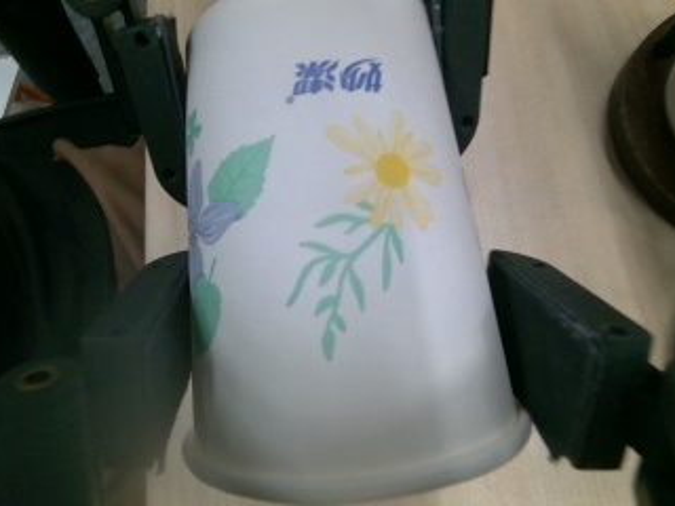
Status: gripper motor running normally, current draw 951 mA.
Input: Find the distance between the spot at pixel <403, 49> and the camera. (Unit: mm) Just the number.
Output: 73
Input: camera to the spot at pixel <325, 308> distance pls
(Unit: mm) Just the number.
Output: 61
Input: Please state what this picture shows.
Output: The picture shows a white paper cup with a floral design, held upside down between the dark jaws of a gripper above a light wooden surface.
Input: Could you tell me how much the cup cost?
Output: I cannot tell the price of the cup from the photo.
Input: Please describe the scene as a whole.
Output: A dark mechanical gripper holds an inverted white cup decorated with yellow and purple flowers, green leaves and blue characters. Behind it is a pale wooden surface, with part of a round, dark brown object at the right edge. The left side of the view contains dark, indistinct items.
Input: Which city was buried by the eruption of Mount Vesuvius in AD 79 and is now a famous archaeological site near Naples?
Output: Pompeii was buried by that eruption.
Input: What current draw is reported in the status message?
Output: 951 mA.
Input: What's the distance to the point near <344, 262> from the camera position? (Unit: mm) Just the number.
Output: 62
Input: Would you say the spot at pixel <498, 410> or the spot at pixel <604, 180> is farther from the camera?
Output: spot at pixel <604, 180>
